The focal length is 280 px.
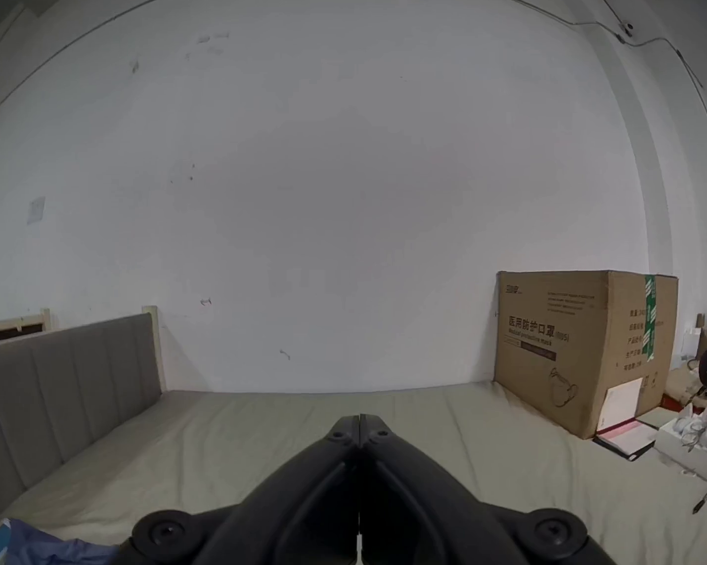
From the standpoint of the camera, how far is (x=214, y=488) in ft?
1.519

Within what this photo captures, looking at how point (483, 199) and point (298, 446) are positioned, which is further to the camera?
point (483, 199)

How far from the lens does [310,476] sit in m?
0.067

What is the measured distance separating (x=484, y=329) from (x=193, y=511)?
4.004 ft

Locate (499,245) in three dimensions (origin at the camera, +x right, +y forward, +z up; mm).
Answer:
(650, 1151, 174)

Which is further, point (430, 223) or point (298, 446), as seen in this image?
point (430, 223)

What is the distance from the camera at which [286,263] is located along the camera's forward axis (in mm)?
1092

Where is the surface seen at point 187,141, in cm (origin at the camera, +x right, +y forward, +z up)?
(-76.5, 106.3, 66.8)

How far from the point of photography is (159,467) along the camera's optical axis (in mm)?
496

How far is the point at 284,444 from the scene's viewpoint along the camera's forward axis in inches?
26.88

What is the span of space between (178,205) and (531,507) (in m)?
1.549

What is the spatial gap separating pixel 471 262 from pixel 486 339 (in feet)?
1.160

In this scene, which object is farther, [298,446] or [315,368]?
[315,368]

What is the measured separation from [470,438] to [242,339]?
3.009ft

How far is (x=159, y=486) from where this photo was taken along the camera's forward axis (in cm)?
42.4

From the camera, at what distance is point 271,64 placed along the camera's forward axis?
108.9 centimetres

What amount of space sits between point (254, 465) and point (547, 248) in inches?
58.30

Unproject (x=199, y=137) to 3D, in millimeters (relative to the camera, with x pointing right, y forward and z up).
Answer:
(-703, 1067, 681)

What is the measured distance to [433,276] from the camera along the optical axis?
3.710ft

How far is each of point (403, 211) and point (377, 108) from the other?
0.499 metres

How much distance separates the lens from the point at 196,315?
1.065 meters
